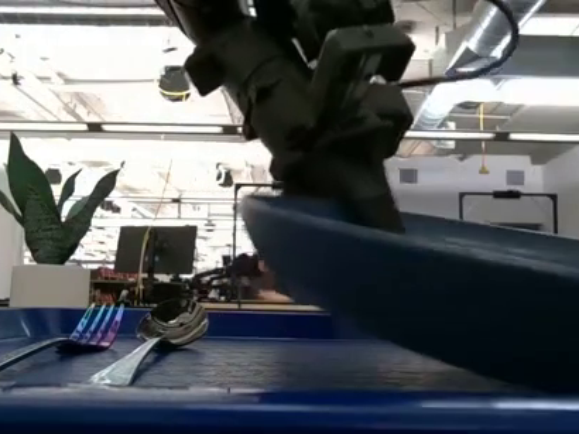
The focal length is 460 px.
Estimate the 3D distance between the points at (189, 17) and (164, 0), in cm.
3.2
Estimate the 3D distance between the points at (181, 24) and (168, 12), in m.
0.014
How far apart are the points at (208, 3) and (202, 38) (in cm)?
4.1
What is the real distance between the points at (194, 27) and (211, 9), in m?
0.029
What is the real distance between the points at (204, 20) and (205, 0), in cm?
1.6
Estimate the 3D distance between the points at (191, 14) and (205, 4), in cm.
1.5
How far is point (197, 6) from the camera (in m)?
0.330
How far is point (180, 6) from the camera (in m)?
0.337
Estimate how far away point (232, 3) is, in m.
0.341
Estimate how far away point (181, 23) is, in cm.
37.2
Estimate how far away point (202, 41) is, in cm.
37.5
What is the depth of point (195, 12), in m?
0.335
